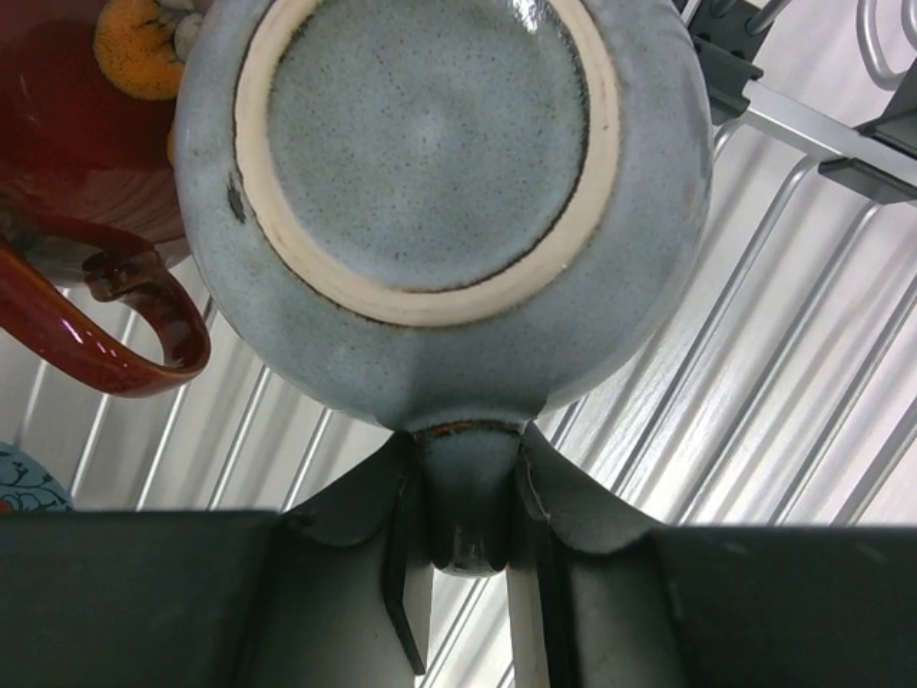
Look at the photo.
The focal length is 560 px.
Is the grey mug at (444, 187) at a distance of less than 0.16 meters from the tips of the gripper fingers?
yep
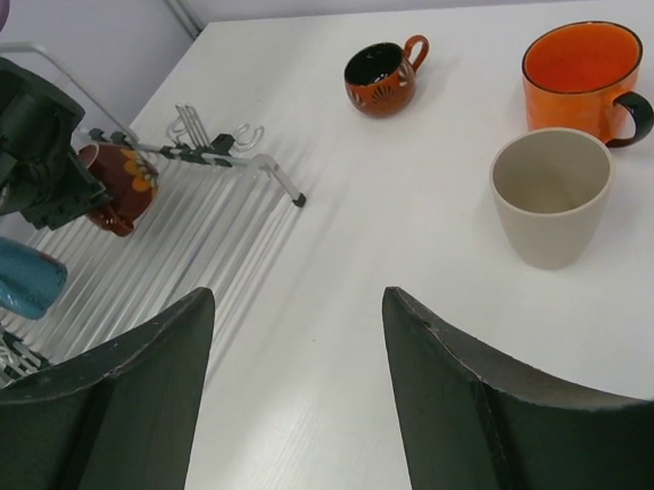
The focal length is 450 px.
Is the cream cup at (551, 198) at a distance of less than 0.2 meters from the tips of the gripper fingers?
nope
